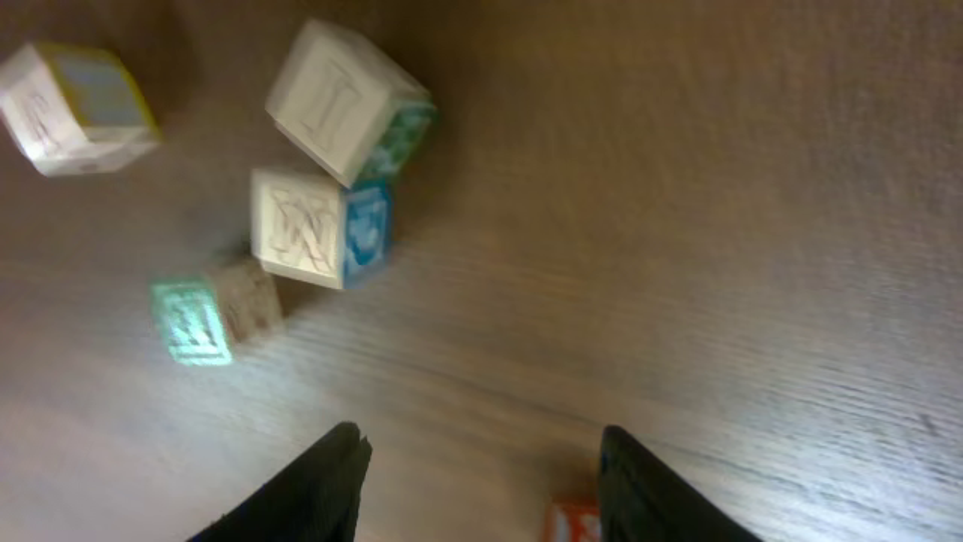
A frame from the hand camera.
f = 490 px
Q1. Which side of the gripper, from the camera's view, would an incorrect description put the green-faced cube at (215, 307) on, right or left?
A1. right

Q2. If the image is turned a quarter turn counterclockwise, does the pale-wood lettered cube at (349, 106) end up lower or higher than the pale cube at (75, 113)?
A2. higher

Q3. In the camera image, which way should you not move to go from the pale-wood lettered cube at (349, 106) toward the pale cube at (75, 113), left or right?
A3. right

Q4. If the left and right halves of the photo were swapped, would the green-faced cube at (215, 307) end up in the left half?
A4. no

